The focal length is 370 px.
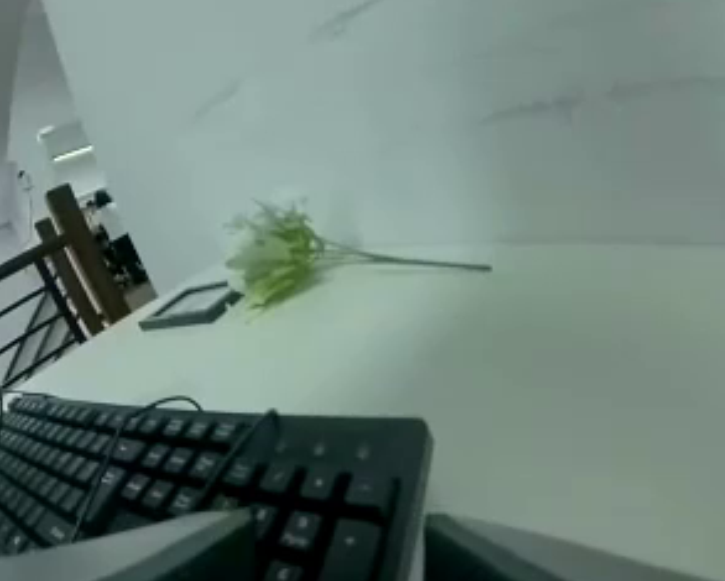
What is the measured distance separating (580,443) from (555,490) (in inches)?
1.21

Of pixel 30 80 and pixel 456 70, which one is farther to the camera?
pixel 30 80

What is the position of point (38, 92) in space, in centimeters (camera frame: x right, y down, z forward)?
(-345.4, -226.0, 302.2)

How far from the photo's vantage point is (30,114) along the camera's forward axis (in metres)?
3.032

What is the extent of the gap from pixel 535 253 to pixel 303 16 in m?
0.394

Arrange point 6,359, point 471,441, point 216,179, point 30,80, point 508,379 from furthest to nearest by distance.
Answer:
point 30,80
point 6,359
point 216,179
point 508,379
point 471,441

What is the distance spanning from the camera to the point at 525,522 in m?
0.133

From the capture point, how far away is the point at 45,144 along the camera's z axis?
338.9 cm

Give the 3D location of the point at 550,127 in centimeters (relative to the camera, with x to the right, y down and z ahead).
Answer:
(17.8, -15.6, 32.6)

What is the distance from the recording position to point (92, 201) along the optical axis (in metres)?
4.485

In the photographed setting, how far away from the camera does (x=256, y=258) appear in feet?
1.331

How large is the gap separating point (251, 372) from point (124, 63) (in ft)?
2.621

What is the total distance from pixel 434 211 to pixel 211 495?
0.389 meters

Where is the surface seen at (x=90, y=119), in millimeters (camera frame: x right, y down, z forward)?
(-778, -517, 892)

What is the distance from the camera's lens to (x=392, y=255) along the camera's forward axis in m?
0.474

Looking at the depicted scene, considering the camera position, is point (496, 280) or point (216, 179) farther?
point (216, 179)

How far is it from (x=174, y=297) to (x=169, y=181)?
367mm

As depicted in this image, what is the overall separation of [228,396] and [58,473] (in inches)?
5.80

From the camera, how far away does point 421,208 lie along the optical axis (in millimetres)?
447

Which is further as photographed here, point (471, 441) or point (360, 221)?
point (360, 221)

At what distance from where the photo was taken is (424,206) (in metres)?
0.446

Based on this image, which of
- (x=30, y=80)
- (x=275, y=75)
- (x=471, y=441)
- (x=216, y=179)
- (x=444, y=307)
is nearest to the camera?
(x=471, y=441)

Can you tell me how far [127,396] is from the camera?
0.320 meters
